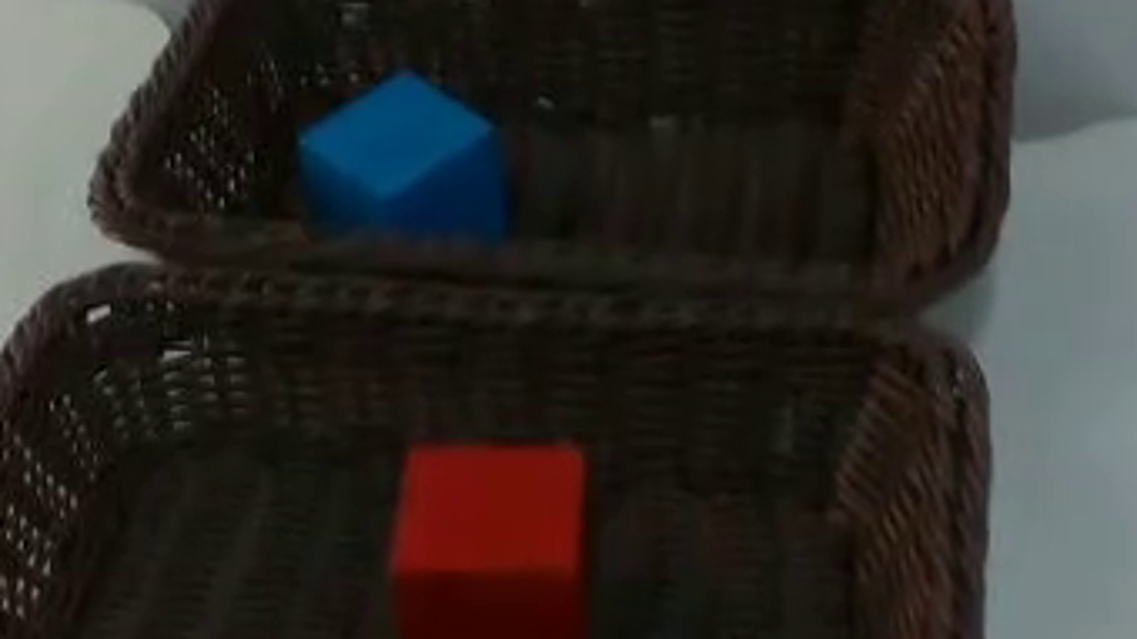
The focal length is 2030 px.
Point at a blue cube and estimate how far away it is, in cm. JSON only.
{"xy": [406, 162], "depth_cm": 65.9}
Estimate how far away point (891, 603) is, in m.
0.543
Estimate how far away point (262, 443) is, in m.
0.642
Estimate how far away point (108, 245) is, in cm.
75.9
